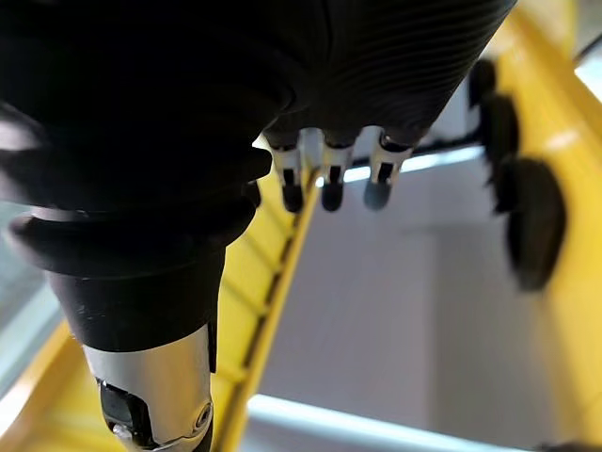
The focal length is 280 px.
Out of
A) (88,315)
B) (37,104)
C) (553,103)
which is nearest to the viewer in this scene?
(37,104)

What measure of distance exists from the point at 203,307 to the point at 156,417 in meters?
0.035

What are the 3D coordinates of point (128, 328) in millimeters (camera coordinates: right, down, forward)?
(-38, 19, 65)

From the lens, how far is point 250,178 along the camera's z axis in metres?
0.066

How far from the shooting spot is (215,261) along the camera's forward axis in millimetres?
71

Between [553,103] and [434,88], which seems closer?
[434,88]

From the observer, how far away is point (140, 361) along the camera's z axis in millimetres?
70

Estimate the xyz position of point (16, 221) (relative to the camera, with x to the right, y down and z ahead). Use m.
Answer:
(-0.056, -0.004, 0.056)

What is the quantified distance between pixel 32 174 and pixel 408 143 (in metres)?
0.103

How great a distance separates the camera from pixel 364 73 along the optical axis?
63 millimetres

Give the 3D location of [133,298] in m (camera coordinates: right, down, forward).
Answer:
(-0.035, 0.012, 0.061)

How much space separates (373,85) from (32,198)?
72 mm

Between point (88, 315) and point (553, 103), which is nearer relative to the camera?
point (88, 315)

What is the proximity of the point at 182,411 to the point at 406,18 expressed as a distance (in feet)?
0.355

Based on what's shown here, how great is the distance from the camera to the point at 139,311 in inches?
2.48

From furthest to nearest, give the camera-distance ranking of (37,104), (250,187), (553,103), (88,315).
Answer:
(553,103)
(250,187)
(88,315)
(37,104)

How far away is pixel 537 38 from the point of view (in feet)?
1.396

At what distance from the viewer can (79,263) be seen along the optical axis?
54mm

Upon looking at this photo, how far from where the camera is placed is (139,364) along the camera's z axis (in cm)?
7.1

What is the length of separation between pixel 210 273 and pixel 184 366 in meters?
0.028

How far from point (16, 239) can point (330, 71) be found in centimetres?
7.2

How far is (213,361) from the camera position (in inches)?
3.55

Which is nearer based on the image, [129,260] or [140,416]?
[129,260]
